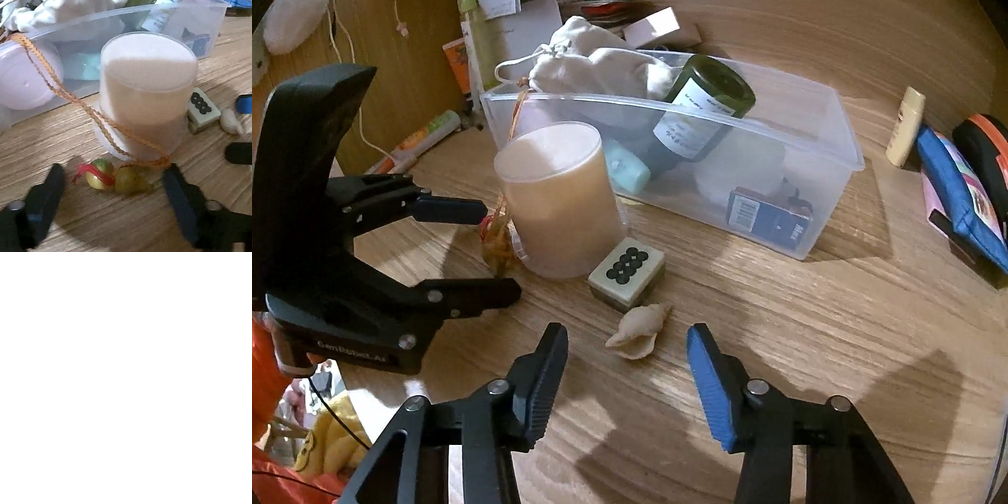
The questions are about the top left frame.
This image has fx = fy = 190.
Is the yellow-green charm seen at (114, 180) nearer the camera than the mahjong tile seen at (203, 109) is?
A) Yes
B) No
A

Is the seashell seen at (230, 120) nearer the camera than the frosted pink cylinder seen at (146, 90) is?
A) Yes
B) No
B

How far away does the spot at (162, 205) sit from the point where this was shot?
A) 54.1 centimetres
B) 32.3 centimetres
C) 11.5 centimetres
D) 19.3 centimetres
C

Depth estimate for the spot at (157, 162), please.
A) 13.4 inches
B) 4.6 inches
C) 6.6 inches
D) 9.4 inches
B

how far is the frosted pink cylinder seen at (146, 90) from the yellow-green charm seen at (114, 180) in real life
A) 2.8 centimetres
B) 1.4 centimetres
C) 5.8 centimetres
C

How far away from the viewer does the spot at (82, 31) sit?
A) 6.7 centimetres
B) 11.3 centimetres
B

